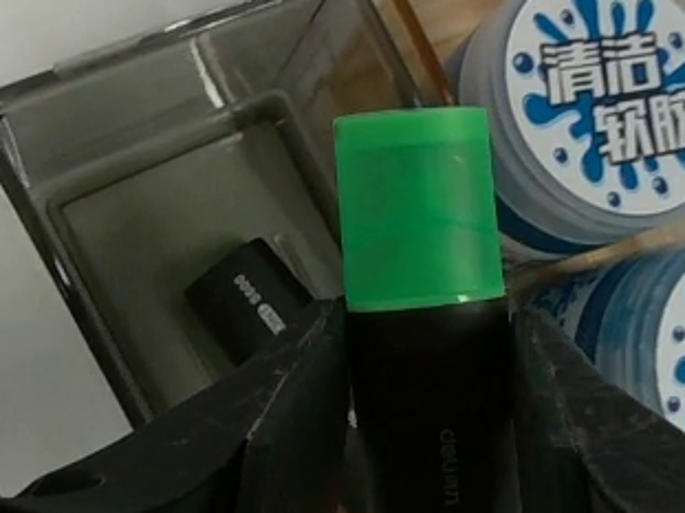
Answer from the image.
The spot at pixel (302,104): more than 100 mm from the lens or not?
yes

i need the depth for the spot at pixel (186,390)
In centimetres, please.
About 21.9 cm from the camera.

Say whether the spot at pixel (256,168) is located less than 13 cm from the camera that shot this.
no

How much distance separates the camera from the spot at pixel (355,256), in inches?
5.5 in, roughly.

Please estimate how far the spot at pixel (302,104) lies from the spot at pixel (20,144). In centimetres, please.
It's about 7.8 cm.

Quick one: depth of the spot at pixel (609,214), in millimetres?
I'd say 176 mm.

